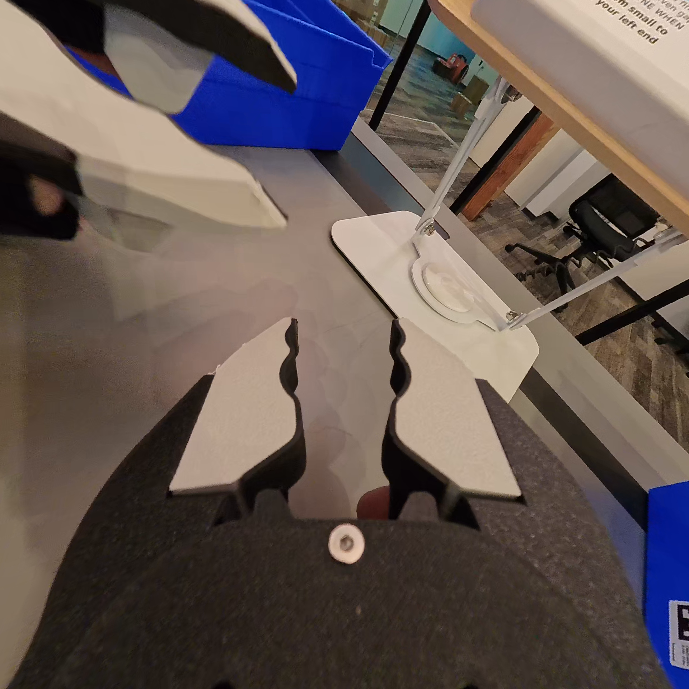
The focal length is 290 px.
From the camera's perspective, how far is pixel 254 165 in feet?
0.913

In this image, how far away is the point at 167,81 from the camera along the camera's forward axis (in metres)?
0.125

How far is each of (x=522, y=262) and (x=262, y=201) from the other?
288.9 cm

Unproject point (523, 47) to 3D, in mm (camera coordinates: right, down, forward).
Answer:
(100, -165, 161)

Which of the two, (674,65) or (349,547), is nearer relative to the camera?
(349,547)

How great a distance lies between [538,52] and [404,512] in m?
0.235

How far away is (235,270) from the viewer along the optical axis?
20.4 cm

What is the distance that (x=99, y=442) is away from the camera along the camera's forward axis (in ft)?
0.407

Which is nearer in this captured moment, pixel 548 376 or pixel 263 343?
pixel 263 343

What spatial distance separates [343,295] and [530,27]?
182 millimetres

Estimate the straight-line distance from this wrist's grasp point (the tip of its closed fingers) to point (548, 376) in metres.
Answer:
0.276

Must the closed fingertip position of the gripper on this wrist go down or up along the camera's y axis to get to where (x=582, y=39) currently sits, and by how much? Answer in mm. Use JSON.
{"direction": "up", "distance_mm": 138}

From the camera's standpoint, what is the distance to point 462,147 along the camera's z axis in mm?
233

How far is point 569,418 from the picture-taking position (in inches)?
11.08

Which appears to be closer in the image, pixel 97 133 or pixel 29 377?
pixel 97 133

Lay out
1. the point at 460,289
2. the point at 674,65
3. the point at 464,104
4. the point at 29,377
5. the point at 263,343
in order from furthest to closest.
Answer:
the point at 464,104 → the point at 460,289 → the point at 674,65 → the point at 29,377 → the point at 263,343

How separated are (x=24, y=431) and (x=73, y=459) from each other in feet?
0.071

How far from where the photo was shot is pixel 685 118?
0.425 feet

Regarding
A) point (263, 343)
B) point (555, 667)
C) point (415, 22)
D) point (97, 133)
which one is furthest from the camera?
point (415, 22)

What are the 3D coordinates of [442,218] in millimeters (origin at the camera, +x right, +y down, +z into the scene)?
(137, -177, 405)

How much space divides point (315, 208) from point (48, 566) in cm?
29.1

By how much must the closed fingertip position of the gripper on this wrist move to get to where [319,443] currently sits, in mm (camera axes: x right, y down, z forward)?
(-15, 67, 22)

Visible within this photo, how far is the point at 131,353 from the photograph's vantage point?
5.81 inches

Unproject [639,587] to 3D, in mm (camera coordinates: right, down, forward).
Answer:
(213, 175, 208)

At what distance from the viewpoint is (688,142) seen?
133mm

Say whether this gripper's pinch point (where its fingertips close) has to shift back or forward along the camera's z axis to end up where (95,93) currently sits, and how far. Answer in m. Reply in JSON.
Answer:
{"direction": "back", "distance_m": 0.072}

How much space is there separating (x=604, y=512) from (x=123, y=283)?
1.258 ft
